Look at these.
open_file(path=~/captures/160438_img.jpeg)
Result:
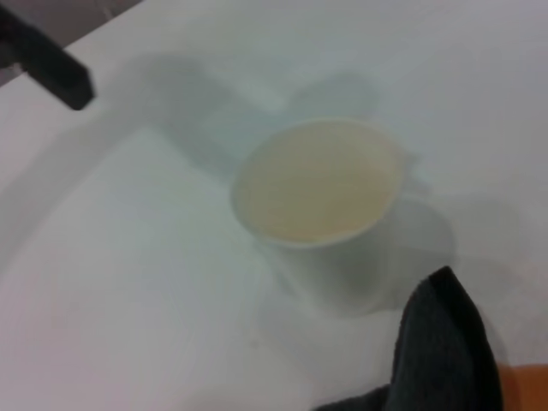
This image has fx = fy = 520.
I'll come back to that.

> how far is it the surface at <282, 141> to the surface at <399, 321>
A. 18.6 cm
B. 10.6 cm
B
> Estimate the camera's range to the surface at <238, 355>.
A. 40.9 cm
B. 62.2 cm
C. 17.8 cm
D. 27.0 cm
D
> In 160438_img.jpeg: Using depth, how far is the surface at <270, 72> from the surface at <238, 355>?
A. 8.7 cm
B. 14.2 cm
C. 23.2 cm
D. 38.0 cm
C
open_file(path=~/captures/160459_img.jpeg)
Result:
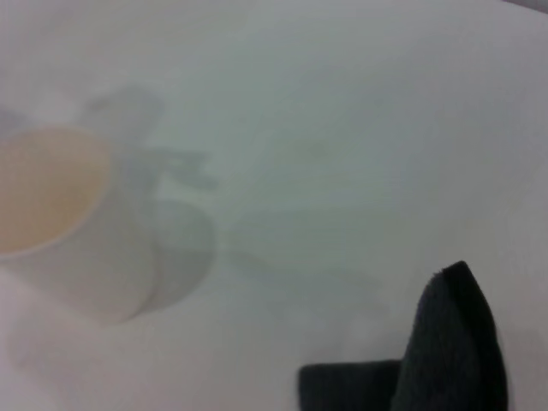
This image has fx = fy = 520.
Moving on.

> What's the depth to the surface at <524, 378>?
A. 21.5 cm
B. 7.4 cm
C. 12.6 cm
A
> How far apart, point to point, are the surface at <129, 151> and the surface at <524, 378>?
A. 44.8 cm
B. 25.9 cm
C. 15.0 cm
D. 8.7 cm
B
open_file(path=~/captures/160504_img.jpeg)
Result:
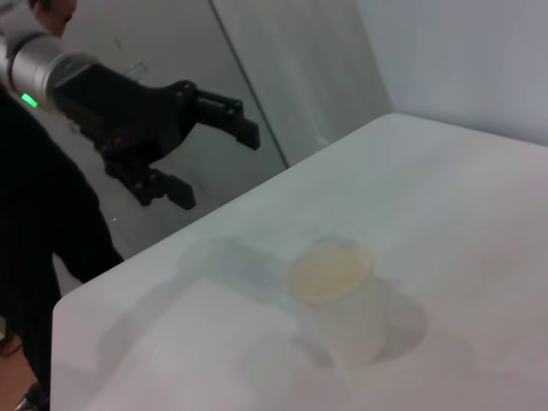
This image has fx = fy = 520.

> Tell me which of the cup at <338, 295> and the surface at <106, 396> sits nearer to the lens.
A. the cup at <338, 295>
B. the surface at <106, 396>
A
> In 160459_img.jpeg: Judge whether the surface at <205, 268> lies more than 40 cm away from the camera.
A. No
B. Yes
A
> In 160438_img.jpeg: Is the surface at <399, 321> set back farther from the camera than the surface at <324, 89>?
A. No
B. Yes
A
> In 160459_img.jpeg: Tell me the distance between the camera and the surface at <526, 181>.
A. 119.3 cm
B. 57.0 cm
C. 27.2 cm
C
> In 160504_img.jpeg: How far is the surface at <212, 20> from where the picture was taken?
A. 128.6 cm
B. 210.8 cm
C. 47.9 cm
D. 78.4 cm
A
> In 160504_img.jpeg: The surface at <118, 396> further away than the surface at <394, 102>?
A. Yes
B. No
B
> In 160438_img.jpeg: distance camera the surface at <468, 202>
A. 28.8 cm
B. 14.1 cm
A
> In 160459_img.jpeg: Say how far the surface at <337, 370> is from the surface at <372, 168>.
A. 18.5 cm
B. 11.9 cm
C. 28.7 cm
B
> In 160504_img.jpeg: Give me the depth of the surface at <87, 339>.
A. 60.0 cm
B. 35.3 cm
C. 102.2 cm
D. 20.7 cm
A
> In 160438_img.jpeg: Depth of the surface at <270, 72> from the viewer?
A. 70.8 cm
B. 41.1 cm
B
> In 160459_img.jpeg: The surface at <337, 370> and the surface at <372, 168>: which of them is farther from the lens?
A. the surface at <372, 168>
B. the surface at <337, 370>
A
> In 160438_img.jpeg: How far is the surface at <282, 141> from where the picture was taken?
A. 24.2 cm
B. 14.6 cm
A
